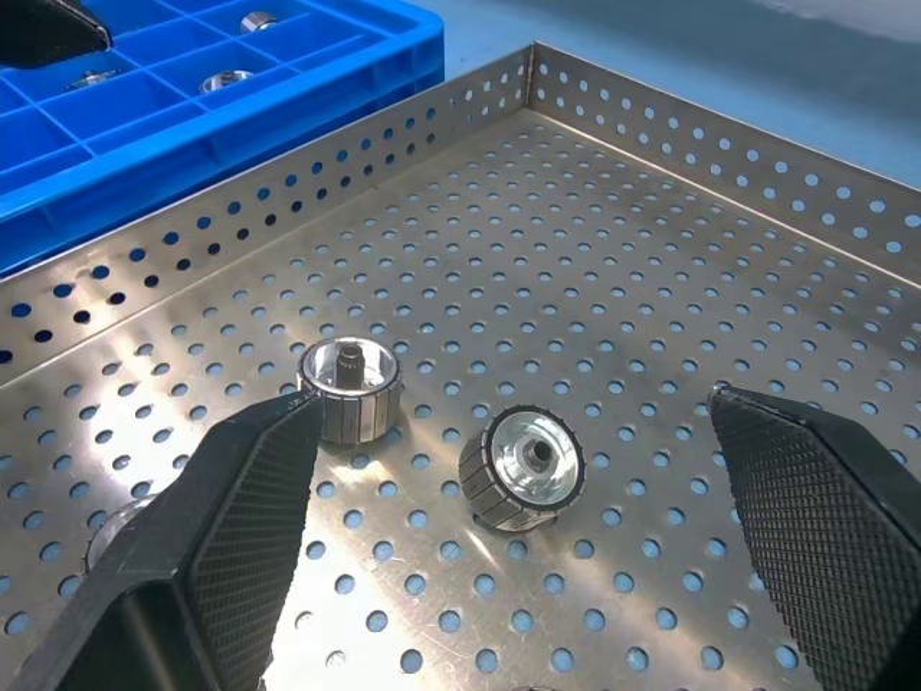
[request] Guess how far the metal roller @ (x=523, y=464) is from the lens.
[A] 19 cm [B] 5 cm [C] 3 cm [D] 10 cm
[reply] A
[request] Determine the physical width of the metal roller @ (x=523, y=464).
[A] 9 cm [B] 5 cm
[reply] B
